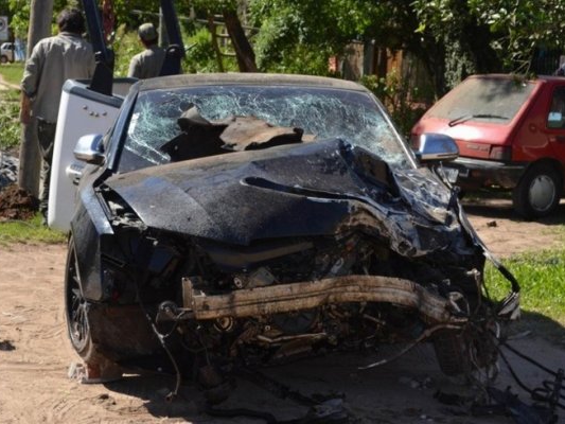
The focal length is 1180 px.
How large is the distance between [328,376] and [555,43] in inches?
167

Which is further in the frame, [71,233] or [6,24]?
[6,24]

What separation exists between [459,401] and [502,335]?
424 millimetres

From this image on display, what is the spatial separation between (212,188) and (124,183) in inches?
24.4

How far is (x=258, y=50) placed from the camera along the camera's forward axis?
62.8 feet

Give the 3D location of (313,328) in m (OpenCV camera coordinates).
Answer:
(0.15, 0.57, 5.75)

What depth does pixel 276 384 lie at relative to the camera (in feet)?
19.2

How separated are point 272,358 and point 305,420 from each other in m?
0.47

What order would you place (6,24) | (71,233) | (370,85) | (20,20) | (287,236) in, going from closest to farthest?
(287,236) → (71,233) → (370,85) → (20,20) → (6,24)

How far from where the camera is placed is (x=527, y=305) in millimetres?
8612

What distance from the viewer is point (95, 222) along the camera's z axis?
19.4ft

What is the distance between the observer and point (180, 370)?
587cm

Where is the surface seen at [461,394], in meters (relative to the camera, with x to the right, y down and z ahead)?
(0.98, 1.00, 6.46)

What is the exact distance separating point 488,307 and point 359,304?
2.44 ft

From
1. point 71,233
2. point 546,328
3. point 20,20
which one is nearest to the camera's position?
point 71,233

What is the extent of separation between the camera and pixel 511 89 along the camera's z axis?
1377 centimetres

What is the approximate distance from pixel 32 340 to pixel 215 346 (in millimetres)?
2060

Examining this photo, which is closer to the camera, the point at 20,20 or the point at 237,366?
the point at 237,366

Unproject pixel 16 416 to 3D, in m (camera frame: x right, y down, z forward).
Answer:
(-1.32, 1.02, 5.86)

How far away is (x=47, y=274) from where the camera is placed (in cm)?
949

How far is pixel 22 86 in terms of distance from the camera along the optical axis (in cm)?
1135

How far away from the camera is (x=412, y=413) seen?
607cm

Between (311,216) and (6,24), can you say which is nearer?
(311,216)
